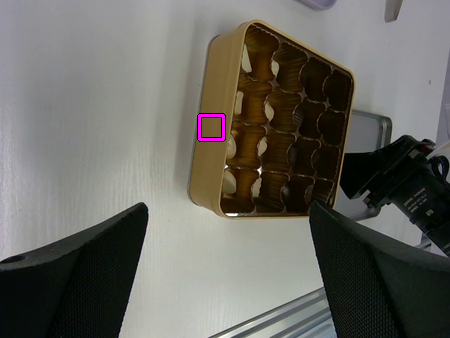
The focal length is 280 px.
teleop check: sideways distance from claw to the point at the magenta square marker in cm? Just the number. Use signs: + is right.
-1.5

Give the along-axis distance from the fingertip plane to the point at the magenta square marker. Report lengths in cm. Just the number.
11.7

